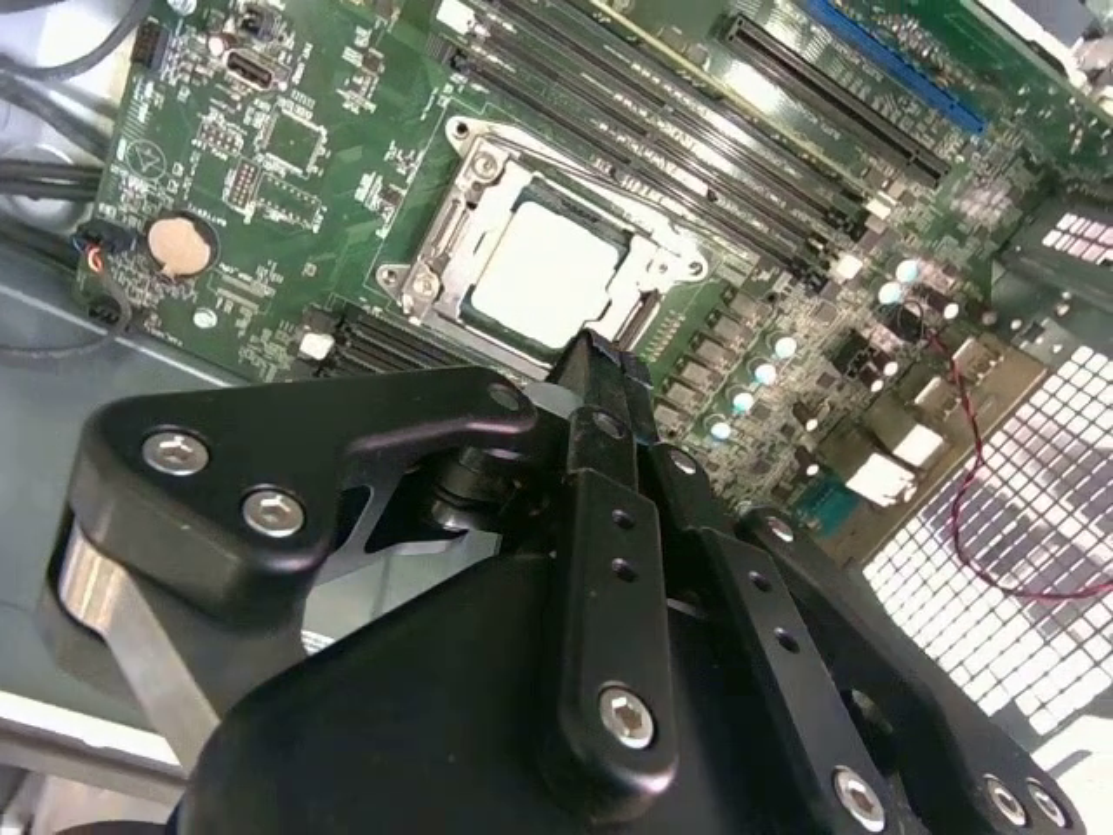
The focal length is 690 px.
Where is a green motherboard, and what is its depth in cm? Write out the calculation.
Position in the image: (407, 183)
Edge pixels: (129, 251), (999, 251)
Apparent span = 999 - 129 = 870 px
Actual span ≈ 31.4 cm
Depth = focal length · actual span / apparent span = 690 · 31.4 / 870 = 24.9 cm
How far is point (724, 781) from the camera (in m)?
0.07
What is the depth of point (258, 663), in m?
0.07
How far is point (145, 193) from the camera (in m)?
0.23
